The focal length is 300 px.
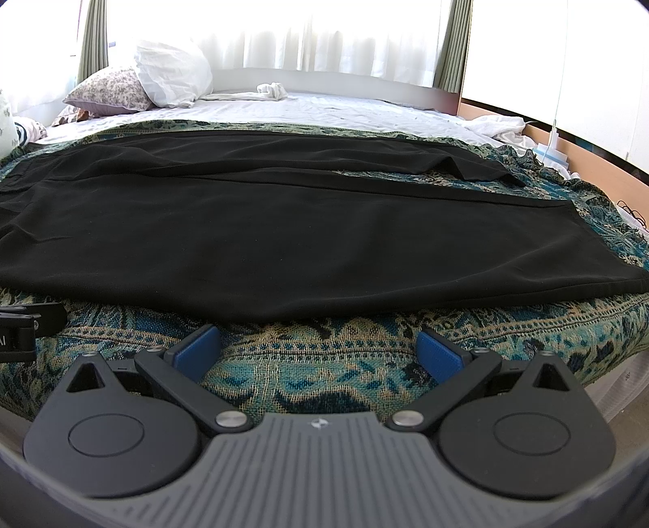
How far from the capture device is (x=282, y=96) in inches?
47.22

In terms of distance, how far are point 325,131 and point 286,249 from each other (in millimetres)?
465

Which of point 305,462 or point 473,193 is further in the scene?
point 473,193

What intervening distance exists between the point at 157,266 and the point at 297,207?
128 mm

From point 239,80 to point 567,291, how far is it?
174.4 centimetres

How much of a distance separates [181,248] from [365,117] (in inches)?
32.43

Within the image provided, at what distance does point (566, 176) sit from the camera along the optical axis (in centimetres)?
61.0

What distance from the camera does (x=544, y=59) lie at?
742 mm

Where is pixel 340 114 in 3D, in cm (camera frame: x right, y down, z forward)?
(5.9, -43.8, 85.4)

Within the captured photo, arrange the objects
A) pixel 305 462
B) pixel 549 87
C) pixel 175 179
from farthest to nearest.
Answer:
pixel 549 87
pixel 175 179
pixel 305 462

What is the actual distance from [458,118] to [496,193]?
125.3 cm

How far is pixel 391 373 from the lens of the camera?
0.129 meters

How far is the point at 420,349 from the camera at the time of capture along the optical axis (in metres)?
0.127

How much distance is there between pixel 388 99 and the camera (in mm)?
1581

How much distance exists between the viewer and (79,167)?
0.298 metres

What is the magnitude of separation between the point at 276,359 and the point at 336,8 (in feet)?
5.992

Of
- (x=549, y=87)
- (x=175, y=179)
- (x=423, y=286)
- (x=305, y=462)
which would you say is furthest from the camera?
(x=549, y=87)

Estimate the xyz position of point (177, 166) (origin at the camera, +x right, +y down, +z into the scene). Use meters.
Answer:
(-0.159, -0.101, 0.296)

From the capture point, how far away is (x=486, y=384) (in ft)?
0.231

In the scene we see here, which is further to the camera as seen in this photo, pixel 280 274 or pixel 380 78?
pixel 380 78

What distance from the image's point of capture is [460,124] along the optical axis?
0.979 meters

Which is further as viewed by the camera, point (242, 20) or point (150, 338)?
point (242, 20)

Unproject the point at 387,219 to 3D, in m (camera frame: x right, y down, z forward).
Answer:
(0.056, -0.033, 0.251)
